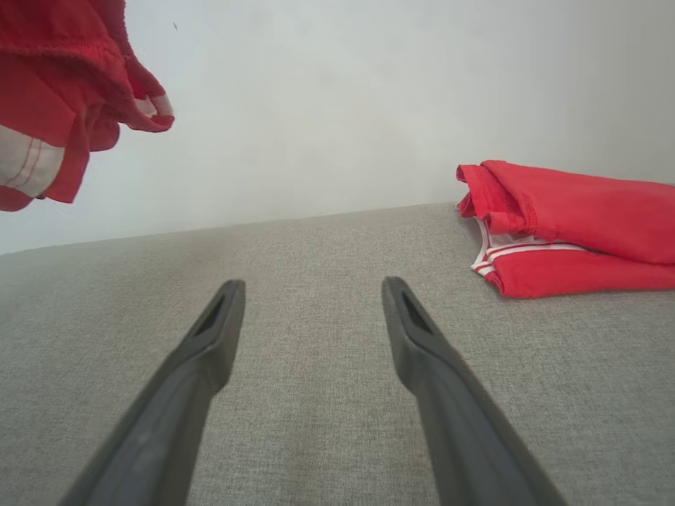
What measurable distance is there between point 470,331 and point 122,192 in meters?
0.612

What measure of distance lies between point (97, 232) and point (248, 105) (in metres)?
0.398

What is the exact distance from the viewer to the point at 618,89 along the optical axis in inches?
17.46

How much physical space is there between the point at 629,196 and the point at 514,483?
302 mm

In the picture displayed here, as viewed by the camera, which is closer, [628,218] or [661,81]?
[628,218]

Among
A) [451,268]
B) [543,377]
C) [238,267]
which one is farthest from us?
[238,267]

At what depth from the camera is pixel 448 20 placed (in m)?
0.425

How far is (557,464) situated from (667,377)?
8.3 cm

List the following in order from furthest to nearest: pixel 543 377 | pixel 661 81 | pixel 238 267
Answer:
pixel 661 81
pixel 238 267
pixel 543 377

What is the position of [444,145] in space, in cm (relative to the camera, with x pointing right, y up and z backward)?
(15.4, 15.6, -50.3)

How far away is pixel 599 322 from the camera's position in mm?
210

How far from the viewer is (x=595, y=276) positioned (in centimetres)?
22.8

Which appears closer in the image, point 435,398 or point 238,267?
point 435,398

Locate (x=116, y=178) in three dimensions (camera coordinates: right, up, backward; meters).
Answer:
(-0.381, 0.128, -0.576)

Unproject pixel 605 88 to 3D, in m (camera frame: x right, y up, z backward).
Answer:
(0.346, 0.212, -0.444)

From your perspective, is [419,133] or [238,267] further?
[419,133]

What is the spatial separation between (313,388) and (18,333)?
10.80 inches

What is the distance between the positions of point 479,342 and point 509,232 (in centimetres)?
8.8

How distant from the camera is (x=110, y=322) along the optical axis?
0.896ft

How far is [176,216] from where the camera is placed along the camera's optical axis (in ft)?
1.980

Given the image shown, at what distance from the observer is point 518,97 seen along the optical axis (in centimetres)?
46.2

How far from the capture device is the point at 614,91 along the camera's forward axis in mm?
445

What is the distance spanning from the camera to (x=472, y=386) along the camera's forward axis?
71mm
